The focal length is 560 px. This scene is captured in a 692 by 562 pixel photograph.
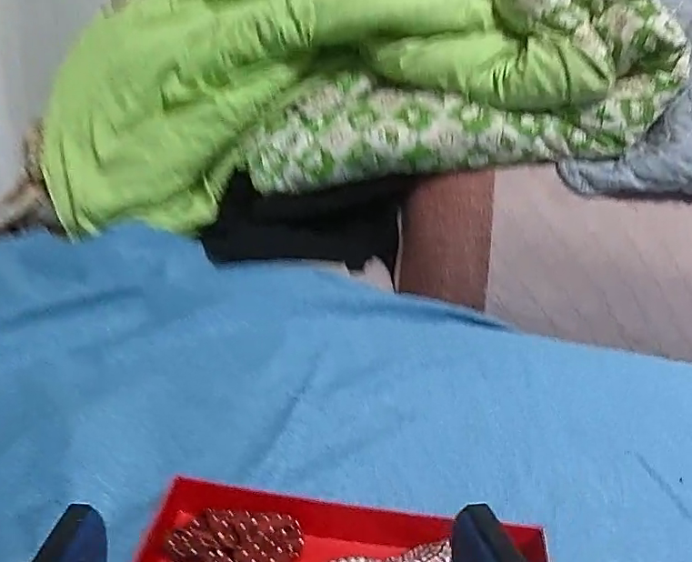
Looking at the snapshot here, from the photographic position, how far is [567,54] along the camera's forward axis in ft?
1.790

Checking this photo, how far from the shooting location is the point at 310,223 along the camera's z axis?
2.250 feet

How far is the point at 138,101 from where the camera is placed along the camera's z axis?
2.095 ft

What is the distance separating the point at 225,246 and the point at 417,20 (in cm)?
35.4

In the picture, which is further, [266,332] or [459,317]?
[459,317]

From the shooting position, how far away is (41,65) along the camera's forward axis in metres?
0.918

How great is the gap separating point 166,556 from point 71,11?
3.181 ft

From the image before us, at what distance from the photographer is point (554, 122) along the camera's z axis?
0.593 m

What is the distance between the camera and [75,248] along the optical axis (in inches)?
24.09

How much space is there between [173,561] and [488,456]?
0.254m

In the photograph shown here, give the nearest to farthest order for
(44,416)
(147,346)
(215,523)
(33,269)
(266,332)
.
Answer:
(215,523) → (44,416) → (147,346) → (266,332) → (33,269)

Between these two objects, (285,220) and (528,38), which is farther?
(285,220)

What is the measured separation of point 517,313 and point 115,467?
0.460 m

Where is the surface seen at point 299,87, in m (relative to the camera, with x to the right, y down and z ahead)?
(-0.052, -0.242, 0.668)

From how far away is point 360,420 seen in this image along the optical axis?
43.7 centimetres

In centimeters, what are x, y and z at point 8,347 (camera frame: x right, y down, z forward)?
(-31.8, 5.5, 45.9)

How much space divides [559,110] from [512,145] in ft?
0.243

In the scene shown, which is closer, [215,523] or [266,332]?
[215,523]

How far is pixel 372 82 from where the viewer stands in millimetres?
660

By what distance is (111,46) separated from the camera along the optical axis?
0.663 m

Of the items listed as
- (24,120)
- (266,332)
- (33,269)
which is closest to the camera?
(266,332)

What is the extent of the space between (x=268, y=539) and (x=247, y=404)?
165 millimetres

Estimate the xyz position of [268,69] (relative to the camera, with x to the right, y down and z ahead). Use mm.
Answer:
(-87, -258, 640)
